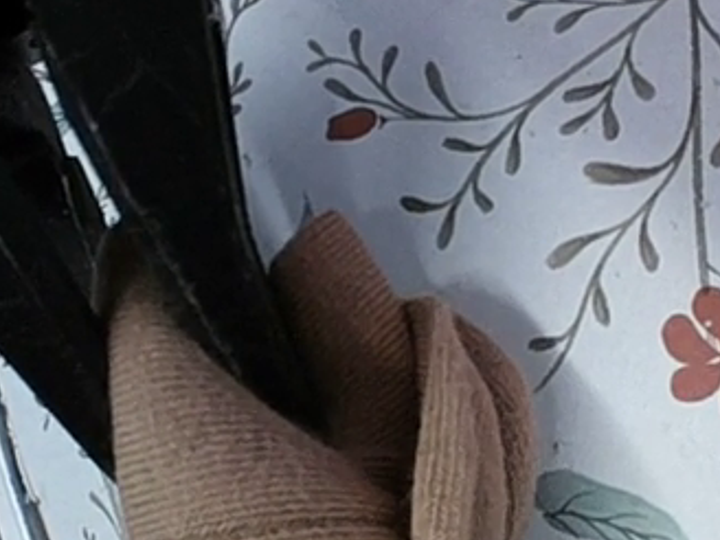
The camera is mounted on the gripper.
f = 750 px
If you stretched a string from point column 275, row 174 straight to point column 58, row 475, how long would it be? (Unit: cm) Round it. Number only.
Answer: 8
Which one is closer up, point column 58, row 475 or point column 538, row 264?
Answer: point column 538, row 264
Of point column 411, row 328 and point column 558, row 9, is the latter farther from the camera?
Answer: Yes
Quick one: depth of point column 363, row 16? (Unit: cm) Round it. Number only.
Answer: 15
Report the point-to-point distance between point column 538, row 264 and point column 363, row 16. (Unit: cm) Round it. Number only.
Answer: 7
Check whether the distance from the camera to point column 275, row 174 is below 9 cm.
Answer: No
